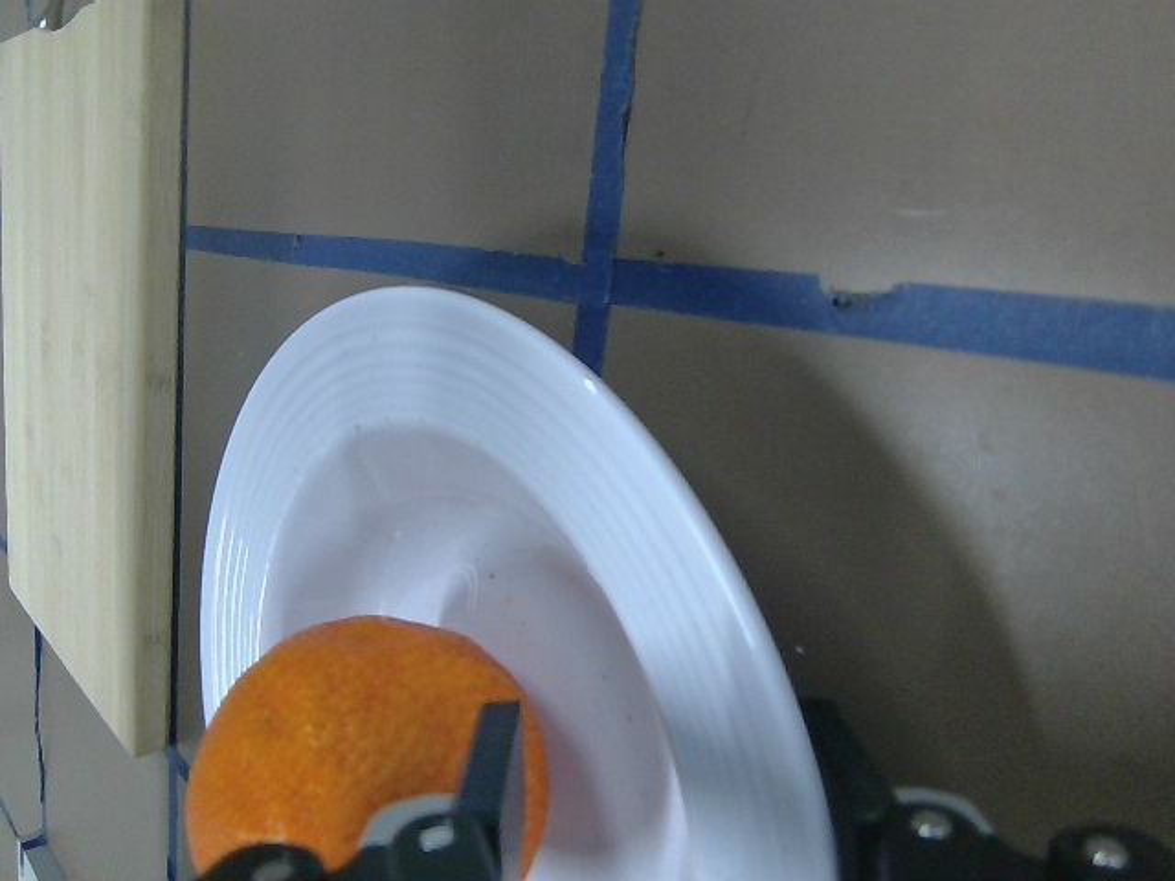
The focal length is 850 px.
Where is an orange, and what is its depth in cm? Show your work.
Pixel: (353, 716)
Endpoints: (200, 746), (543, 742)
Span in pixels = sqrt((543 - 200)^2 + (746 - 742)^2) = 343 px
Physical span: about 6.9 cm
Distance = focal length * physical span / span in pixels = 850 * 6.9 / 343 = 17.1 cm
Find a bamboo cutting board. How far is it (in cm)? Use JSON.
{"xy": [92, 92], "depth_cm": 37.0}
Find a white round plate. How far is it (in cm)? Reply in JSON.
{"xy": [430, 467], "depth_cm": 19.7}
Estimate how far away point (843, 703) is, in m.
0.151
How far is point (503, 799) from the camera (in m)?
0.125
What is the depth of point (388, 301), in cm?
18.5
